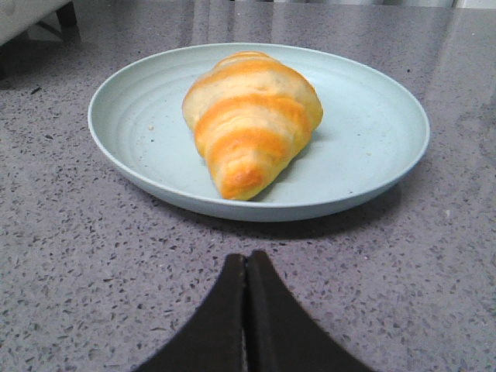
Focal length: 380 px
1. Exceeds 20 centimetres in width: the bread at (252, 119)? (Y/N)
N
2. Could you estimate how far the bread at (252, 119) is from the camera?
19.6 centimetres
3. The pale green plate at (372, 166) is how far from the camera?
22.2 centimetres
